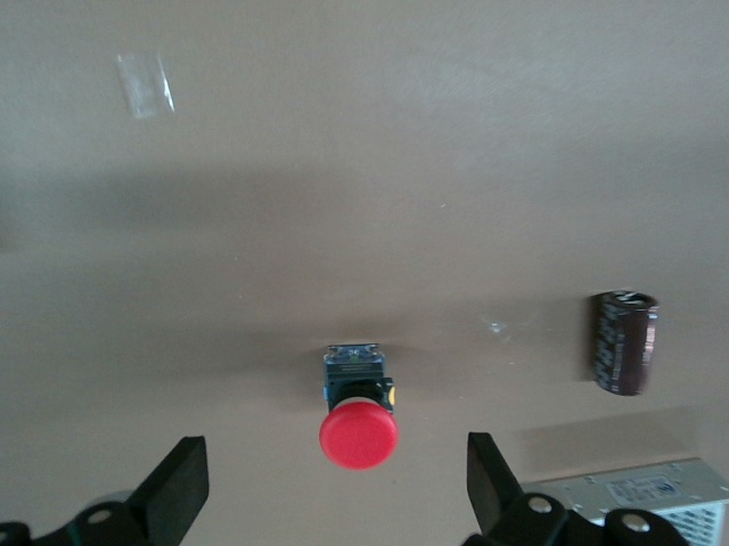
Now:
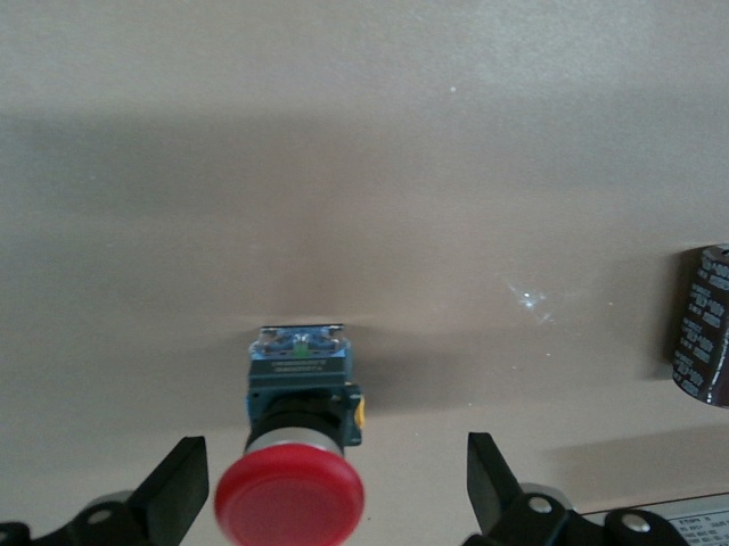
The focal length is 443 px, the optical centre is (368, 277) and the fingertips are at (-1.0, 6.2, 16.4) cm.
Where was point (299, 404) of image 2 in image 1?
[358, 386]
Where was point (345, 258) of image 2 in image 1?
[379, 302]
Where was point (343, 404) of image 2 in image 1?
[382, 388]
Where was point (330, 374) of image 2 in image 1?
[374, 372]
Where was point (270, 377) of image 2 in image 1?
[339, 373]
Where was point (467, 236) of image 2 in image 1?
[454, 287]
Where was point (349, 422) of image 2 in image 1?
[385, 400]
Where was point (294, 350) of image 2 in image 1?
[350, 359]
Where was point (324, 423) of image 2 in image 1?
[374, 395]
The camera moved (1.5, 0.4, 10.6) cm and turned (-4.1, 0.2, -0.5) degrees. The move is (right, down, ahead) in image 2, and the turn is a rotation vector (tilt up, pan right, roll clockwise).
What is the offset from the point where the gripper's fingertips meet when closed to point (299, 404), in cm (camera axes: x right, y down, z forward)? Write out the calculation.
Match in image 1: (358, 386)
Lens distortion: small
With the camera's turn undone = (358, 386) rotated by (4.1, -0.2, 0.5) degrees = (356, 353)
Disparity in x = 356 - 299 = 57 px
Pixels from centre = 356 - 368 = -12 px
Depth = (focal length * move right - pixels from centre * move ahead) / disparity = (443 * 1.5 - (-12) * 10.6) / 57 = (664.5 - (-127.2)) / 57 = 791.7 / 57 = 13.9 cm
Right of the camera = (x - centre x) * depth / focal length = (299 - 368) * 13.9 / 443 = -2.2 cm
Down from the camera = (y - centre y) * depth / focal length = (404 - 277) * 13.9 / 443 = 4.0 cm
Offset = (right, down, depth) - fingertips = (-2.2, 4.0, 13.9) - (-1.0, 6.2, 16.4) = (-1.2, -2.2, -2.5) cm
Between the fingers? no
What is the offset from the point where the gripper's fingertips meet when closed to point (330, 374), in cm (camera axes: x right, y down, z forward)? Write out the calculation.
Match in image 1: (374, 372)
Lens distortion: small
With the camera's turn undone = (374, 372) rotated by (4.1, -0.2, 0.5) degrees = (372, 339)
Disparity in x = 372 - 330 = 42 px
Pixels from centre = 372 - 368 = 4 px
Depth = (focal length * move right - pixels from centre * move ahead) / disparity = (443 * 1.5 - 4 * 10.6) / 42 = (664.5 - 42.4) / 42 = 622.1 / 42 = 14.8 cm
Right of the camera = (x - centre x) * depth / focal length = (330 - 368) * 14.8 / 443 = -1.3 cm
Down from the camera = (y - centre y) * depth / focal length = (374 - 277) * 14.8 / 443 = 3.2 cm
Offset = (right, down, depth) - fingertips = (-1.3, 3.2, 14.8) - (-1.0, 6.2, 16.4) = (-0.3, -3.0, -1.6) cm
Between the fingers? no
